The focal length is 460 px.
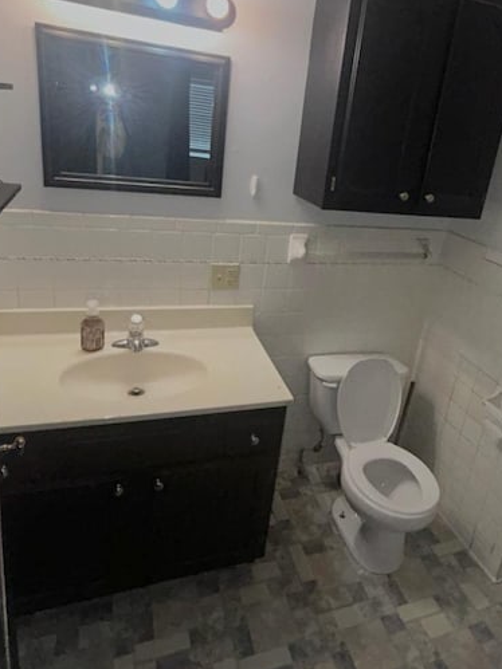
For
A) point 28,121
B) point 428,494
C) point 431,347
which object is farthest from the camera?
point 431,347

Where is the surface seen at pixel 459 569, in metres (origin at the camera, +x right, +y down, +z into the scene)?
(0.87, 0.95, 1.90)

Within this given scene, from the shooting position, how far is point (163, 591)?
1.76 m

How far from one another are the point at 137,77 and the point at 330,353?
1.32m

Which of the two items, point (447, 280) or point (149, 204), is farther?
point (447, 280)

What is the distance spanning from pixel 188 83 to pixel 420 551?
202 centimetres

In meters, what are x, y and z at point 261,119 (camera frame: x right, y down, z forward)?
(0.04, -0.77, 1.56)

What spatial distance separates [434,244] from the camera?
196 cm

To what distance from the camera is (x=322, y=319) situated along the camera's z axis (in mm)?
1982

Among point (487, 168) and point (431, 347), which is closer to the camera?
point (487, 168)

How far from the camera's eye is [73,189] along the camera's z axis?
1518 mm

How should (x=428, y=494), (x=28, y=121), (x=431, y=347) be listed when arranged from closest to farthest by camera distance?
(x=28, y=121) → (x=428, y=494) → (x=431, y=347)

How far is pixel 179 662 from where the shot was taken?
1.57 m

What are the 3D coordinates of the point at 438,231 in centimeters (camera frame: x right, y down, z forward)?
(85, -47, 194)

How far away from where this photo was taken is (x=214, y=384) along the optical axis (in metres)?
1.55

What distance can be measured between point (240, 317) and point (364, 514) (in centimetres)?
87

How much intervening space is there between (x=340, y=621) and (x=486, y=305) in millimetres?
1289

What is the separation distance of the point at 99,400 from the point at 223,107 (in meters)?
1.01

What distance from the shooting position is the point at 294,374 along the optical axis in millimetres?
2087

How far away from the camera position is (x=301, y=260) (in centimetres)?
182

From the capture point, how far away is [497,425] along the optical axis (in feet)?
5.40

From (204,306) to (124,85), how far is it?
80 centimetres
